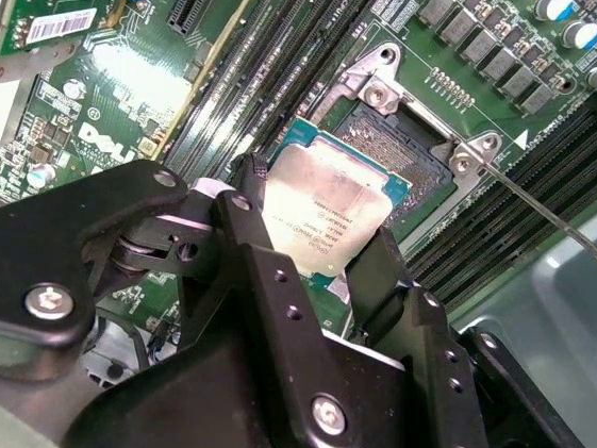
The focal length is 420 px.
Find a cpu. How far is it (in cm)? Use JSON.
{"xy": [334, 197], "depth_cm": 14.5}
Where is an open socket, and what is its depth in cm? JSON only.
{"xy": [403, 150], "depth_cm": 17.4}
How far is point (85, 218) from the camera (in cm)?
8.2
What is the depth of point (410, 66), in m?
0.158
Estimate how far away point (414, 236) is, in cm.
19.7
